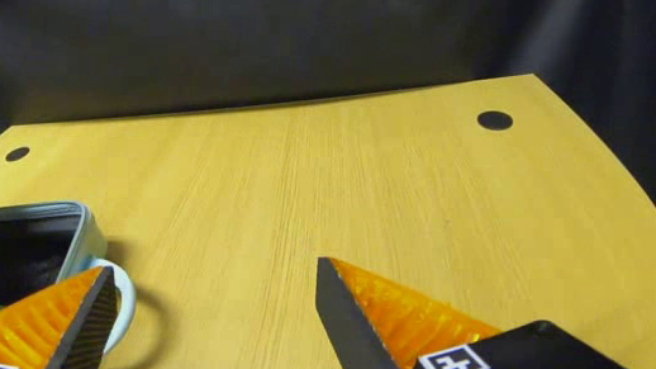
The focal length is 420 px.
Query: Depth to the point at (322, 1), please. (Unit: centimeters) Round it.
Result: 59 cm, roughly.
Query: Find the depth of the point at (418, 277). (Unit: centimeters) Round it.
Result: The point at (418, 277) sits about 40 cm away.
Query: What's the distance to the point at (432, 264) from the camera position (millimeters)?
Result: Approximately 407 mm.
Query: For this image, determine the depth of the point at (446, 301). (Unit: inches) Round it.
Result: Maybe 15 in.
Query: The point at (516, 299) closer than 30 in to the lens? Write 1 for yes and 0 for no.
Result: 1
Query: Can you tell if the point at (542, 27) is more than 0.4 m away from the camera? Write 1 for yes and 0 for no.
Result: 1
